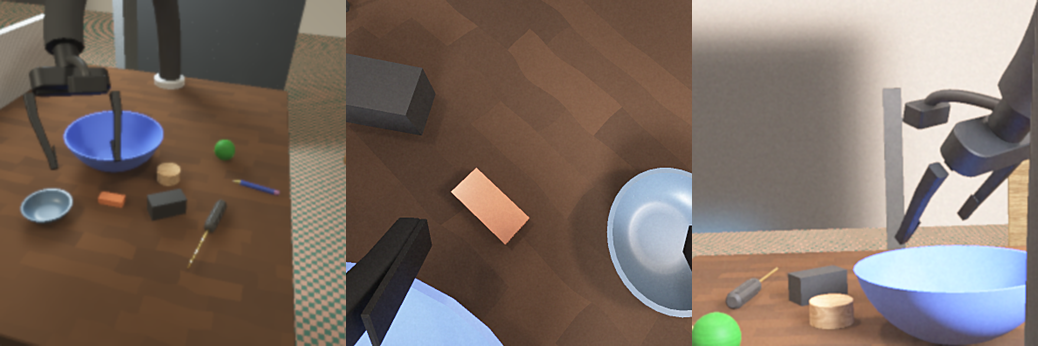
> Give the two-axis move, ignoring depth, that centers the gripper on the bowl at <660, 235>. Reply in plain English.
The horizontal and vertical correction to target the bowl at <660, 235> is 62mm right and 54mm down.
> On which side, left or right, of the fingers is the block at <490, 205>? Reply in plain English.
Measured against the claw, the block at <490, 205> lies left.
